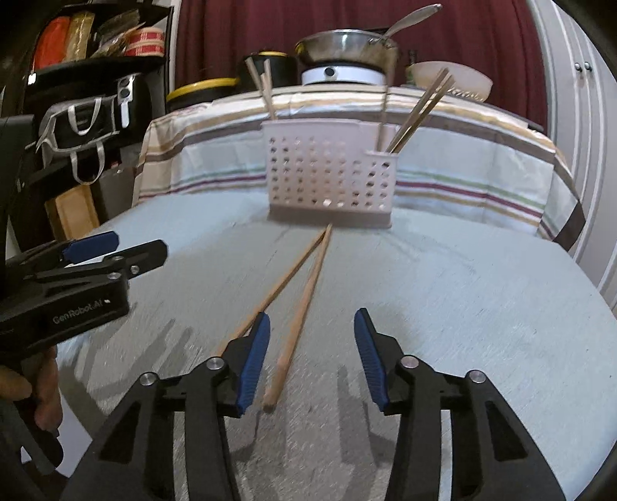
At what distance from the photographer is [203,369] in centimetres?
7.1

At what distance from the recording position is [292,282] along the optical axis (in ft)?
0.72

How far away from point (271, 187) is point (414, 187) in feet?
1.00

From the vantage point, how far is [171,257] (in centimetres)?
26.1

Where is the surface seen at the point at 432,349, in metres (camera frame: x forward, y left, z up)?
(0.147, -0.089, -0.066)

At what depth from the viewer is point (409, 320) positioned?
0.17 m

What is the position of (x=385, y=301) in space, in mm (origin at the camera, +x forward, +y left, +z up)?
(194, -64, -36)

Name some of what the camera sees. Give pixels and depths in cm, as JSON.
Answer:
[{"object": "pink perforated utensil holder", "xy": [331, 173], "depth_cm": 29.4}]

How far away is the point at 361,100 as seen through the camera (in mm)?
403

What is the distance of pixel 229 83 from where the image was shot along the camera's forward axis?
642mm

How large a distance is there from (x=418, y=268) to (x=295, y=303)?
0.448ft

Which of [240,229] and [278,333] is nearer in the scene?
[278,333]

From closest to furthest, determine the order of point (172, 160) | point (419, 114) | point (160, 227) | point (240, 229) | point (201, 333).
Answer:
point (201, 333), point (419, 114), point (240, 229), point (160, 227), point (172, 160)

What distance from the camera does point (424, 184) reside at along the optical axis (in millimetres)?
438

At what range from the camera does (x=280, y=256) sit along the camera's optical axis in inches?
10.14

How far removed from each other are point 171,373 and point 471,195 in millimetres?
566

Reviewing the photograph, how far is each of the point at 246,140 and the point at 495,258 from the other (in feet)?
1.86

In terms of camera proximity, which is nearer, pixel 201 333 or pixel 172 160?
pixel 201 333
